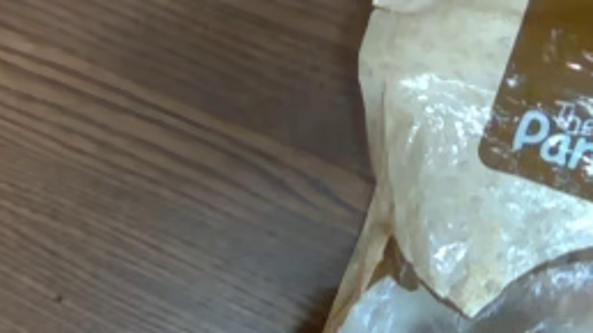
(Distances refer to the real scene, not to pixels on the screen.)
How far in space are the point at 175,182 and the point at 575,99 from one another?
5.77 inches

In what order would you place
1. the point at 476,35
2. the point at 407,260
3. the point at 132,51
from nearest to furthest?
the point at 476,35, the point at 407,260, the point at 132,51

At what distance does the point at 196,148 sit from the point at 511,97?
0.12 meters

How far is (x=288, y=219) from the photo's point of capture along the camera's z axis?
0.28 m

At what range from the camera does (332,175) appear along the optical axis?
0.895ft

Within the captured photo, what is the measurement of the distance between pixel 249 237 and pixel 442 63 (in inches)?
4.12

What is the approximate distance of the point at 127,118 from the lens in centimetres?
28.3

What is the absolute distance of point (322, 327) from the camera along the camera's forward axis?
28.6cm

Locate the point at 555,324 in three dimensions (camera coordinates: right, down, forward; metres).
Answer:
(0.079, 0.048, 0.229)

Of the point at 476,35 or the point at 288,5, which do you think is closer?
the point at 476,35

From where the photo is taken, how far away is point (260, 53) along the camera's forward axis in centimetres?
26.8

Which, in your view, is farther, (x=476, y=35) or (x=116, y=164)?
(x=116, y=164)

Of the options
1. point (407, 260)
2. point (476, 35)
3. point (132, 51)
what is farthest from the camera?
point (132, 51)

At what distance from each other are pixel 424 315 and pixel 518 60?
0.09 metres

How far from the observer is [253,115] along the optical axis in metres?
0.27

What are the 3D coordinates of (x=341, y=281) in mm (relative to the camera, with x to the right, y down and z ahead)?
(17, 43, 280)

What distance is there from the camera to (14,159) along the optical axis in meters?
0.30

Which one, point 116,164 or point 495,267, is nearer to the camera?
point 495,267

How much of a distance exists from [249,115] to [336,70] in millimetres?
36

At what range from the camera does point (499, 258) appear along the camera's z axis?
234mm

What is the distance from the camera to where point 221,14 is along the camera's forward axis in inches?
10.56

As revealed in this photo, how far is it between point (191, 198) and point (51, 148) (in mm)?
60

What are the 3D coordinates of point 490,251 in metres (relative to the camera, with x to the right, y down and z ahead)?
(0.061, 0.026, 0.234)
